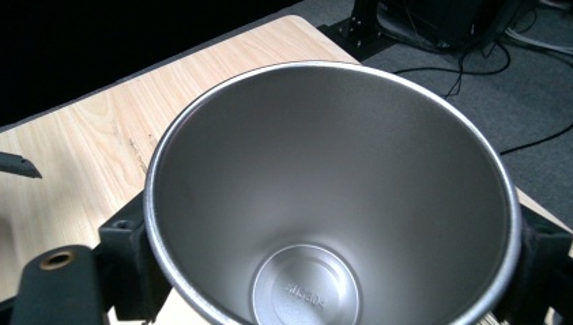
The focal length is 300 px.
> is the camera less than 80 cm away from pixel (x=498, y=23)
No
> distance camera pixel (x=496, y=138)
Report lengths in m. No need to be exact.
Roughly 1.18 m
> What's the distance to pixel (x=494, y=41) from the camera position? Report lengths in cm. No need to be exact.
Roughly 148 cm
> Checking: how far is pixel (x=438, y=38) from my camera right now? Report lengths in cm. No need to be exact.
Roughly 140 cm
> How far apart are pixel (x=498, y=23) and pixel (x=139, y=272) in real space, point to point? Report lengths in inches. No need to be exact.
Roughly 68 in
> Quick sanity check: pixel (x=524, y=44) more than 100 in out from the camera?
No
